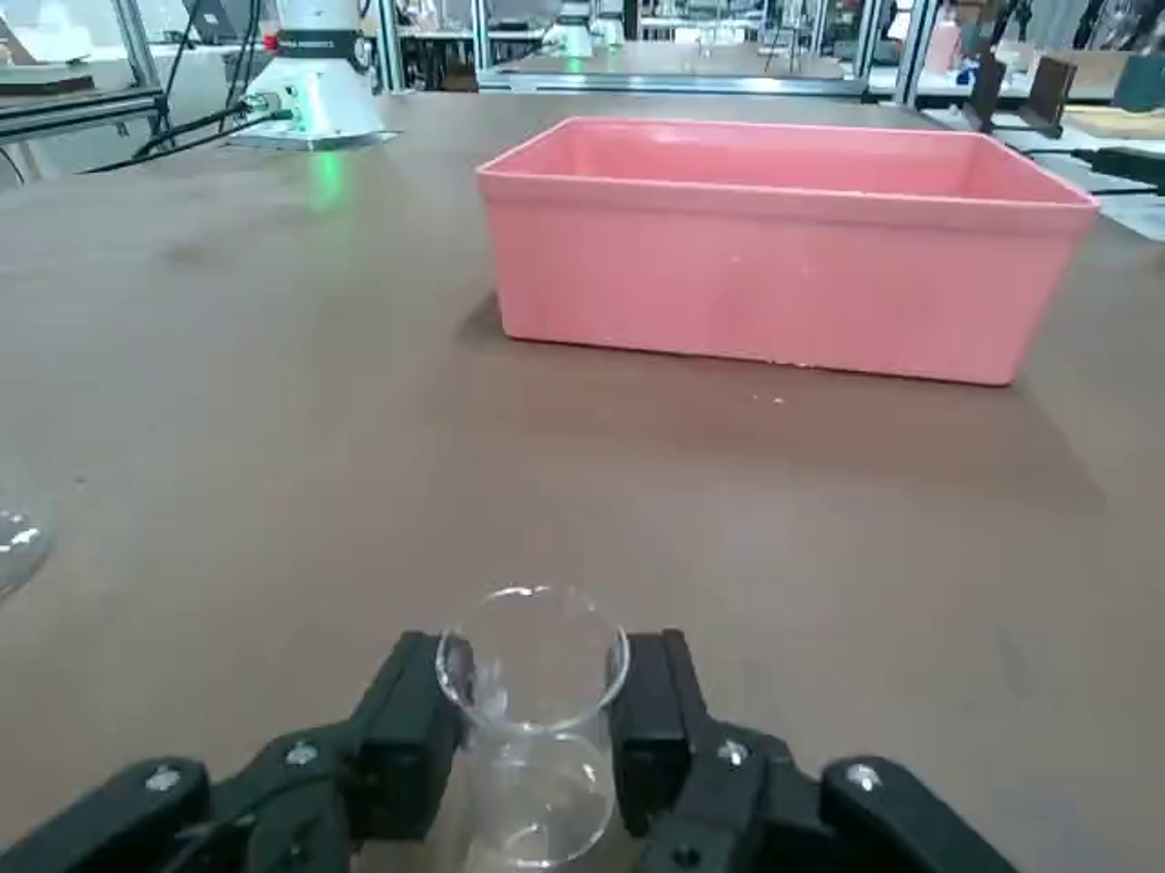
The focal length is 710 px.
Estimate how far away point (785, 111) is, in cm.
139.8
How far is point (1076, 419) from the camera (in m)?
0.36
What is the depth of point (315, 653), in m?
0.23
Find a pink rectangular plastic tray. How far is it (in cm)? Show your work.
Location: (907, 253)
Endpoints: (488, 210), (1066, 267)
Apparent span = √((1066 − 488)² + (267 − 210)²) = 581 px
True span ≈ 30.1 cm
Distance from the camera = focal length × true span ÷ apparent span = 710 × 30.1 ÷ 581 = 36.8 cm
